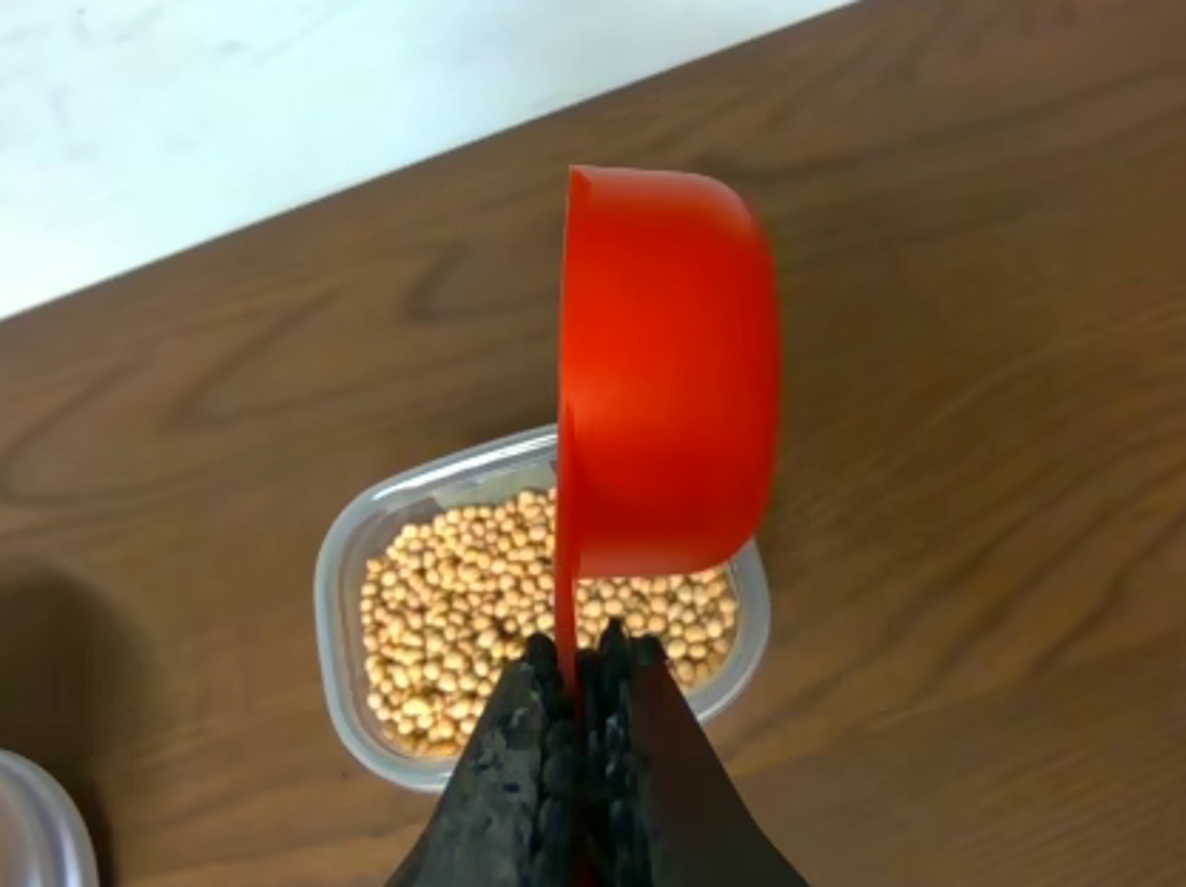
depth reading for the red plastic measuring scoop = 92 mm
the red plastic measuring scoop longest dimension = 47 mm
